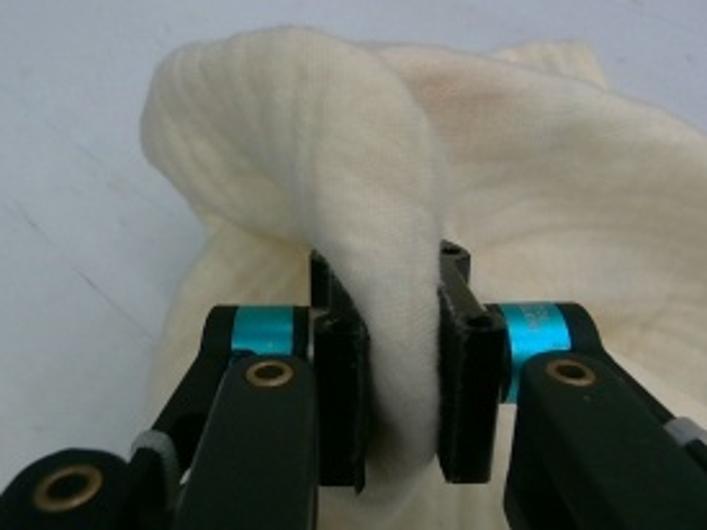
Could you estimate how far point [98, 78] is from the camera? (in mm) Maybe 246mm.
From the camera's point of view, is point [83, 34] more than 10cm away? yes
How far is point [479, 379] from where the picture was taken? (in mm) I'd say 80mm.
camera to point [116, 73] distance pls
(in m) Somewhere near 0.246m.
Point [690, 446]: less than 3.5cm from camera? no
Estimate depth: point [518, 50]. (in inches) I'd say 8.6in.
